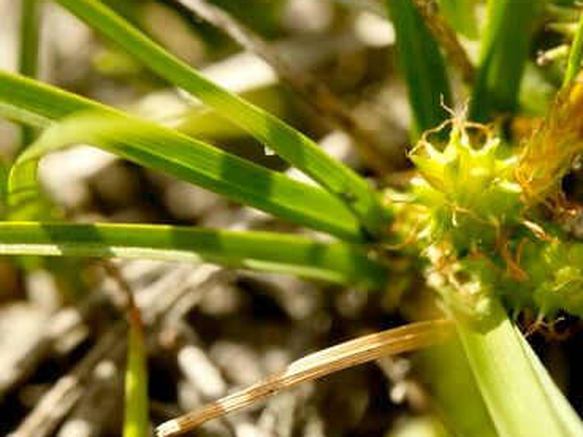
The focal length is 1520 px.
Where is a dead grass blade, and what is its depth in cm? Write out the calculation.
Pixel: (317, 369)
Edge pixels: (156, 433), (450, 322)
Size in pixels = √((450 − 156)² + (433 − 322)²) = 314 px
Actual size ≈ 1.5 cm
Distance from the camera = focal length × actual size / size in pixels = 1520 × 1.5 / 314 = 7.3 cm
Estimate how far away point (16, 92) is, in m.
0.065
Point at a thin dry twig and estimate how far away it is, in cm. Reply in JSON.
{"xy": [246, 41], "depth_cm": 8.0}
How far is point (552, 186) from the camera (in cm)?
6.8
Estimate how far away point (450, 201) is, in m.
0.069
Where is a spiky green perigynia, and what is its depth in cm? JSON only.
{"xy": [495, 230], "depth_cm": 6.9}
